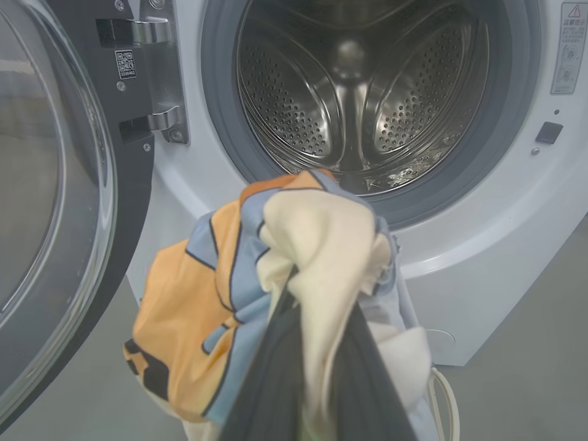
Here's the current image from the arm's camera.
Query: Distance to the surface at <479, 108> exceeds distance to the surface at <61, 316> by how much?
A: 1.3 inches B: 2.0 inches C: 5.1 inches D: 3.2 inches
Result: B
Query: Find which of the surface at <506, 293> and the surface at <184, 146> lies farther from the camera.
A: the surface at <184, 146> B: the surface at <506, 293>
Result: B
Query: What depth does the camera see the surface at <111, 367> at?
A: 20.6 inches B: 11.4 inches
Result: A
